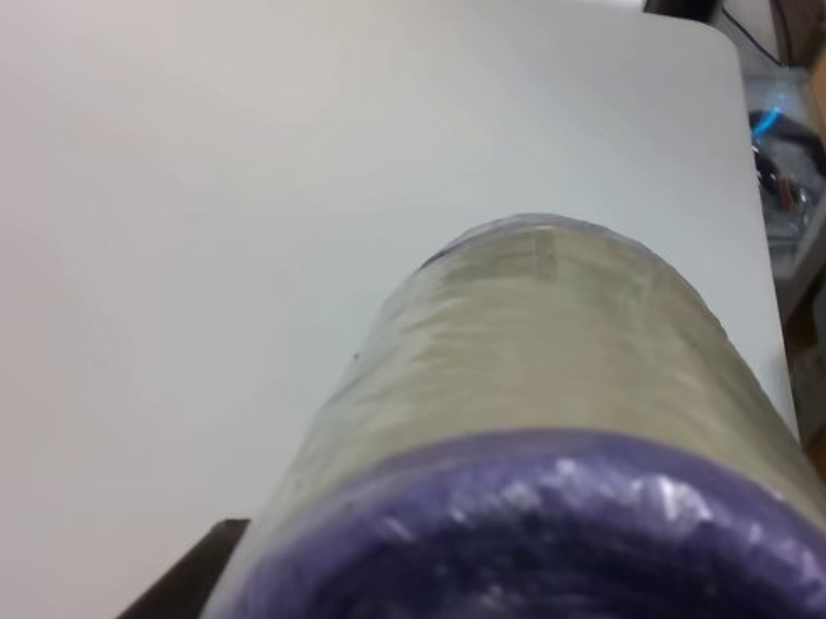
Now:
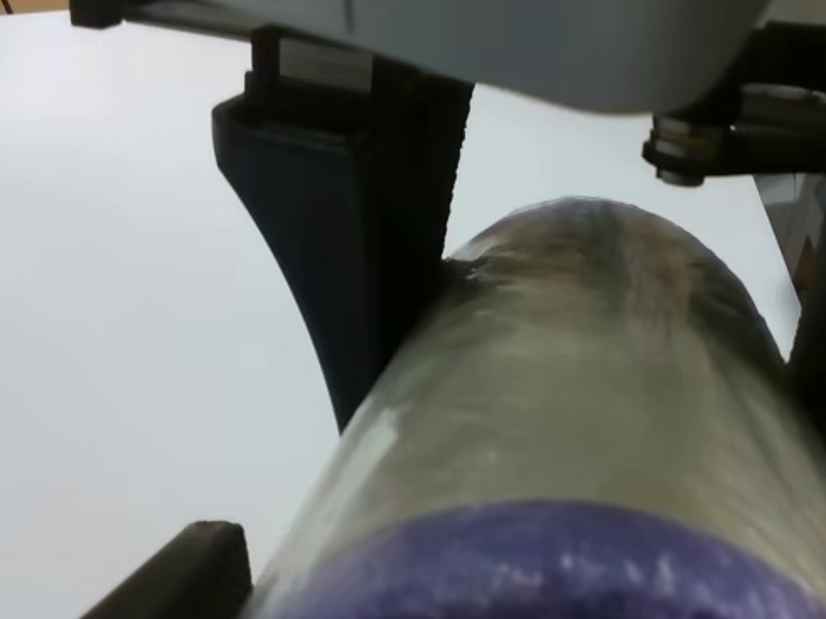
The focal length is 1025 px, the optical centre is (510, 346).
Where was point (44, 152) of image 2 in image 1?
[76, 56]
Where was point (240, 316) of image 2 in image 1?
[241, 264]
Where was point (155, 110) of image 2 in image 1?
[197, 41]
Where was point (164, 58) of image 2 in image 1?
out of view
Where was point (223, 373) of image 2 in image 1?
[212, 316]
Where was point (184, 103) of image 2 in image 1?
[227, 42]
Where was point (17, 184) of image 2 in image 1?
[42, 81]
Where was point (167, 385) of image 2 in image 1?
[154, 315]
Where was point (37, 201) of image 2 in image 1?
[60, 102]
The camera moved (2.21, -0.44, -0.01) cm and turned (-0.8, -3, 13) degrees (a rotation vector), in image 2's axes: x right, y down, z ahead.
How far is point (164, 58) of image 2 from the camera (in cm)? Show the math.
Same point in image 1: out of view, so can't triangulate
Estimated depth ≈ 63.0 cm
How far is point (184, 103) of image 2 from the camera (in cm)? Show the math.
Same point in image 1: (227, 42)
Lens distortion: small
Without the rotation = (227, 42) rotated by (0.8, 3, -13) degrees = (221, 96)
Shift in x = 221 - 184 = 37 px
Pixels from centre = 221 - 510 = -289 px
Depth = (focal length · move right - pixels from centre · move ahead) / shift = (1025 · 2.21 - (-289) · (-0.01)) / 37 = (2265.25 - 2.89) / 37 = 2262.36 / 37 = 61.1 cm
